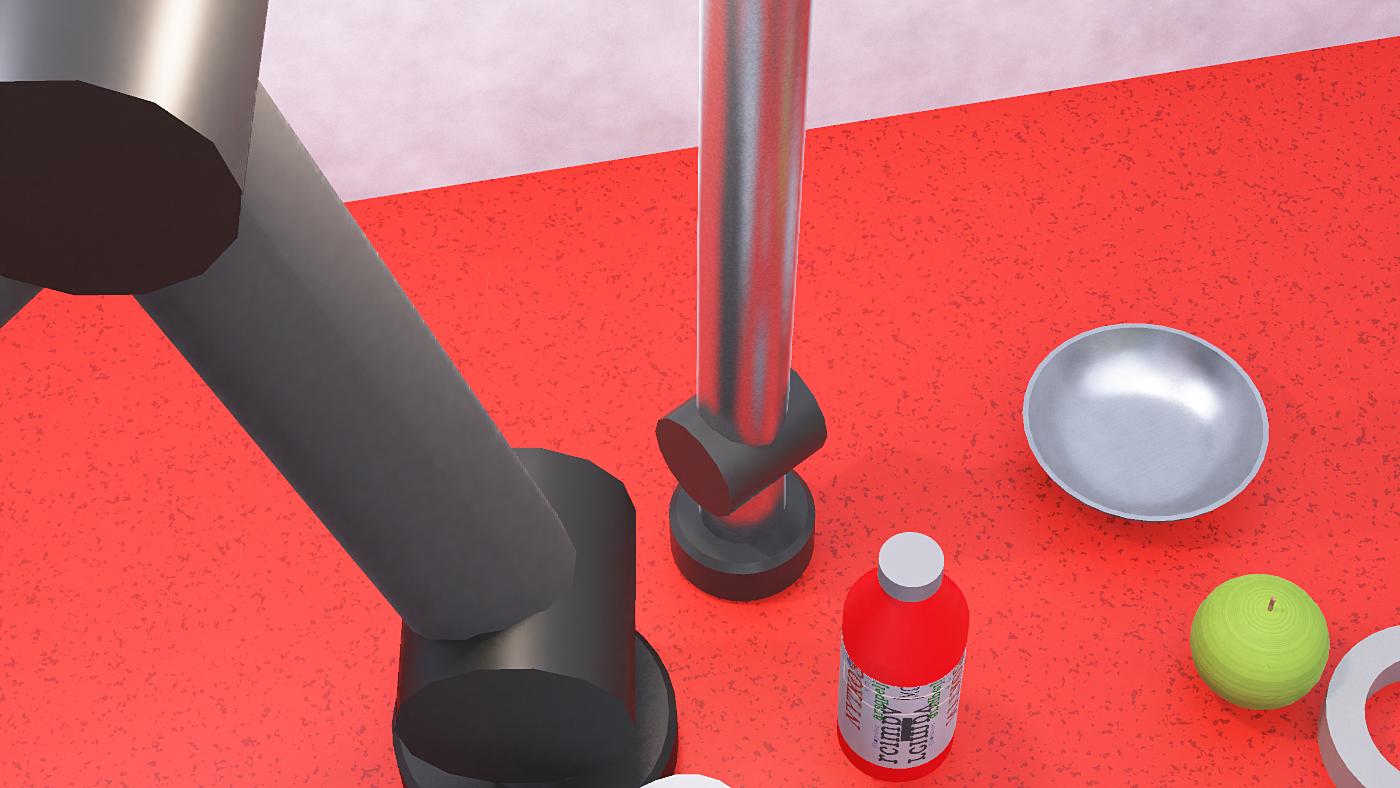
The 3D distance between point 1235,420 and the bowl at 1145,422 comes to 0.05 m.
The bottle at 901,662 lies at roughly 1.13 m from the camera.
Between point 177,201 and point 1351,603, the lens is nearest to point 177,201.
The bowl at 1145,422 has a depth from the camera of 1.34 m.
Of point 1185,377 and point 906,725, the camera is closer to point 906,725.
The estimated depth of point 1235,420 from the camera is 1.33 m.
